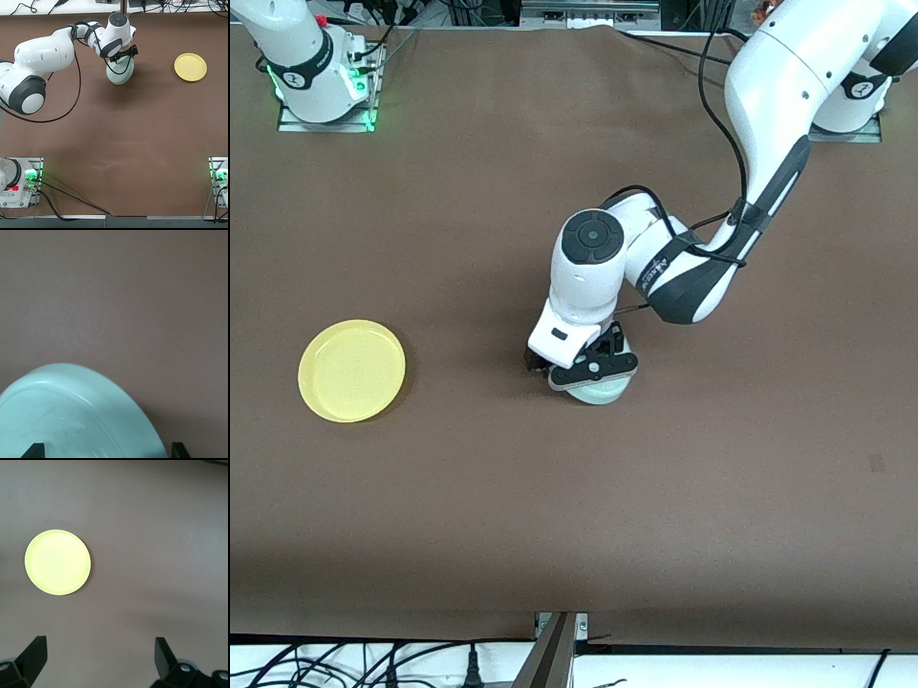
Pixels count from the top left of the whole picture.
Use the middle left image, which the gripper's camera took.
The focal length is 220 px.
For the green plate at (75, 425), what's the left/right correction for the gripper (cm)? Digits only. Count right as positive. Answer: -2
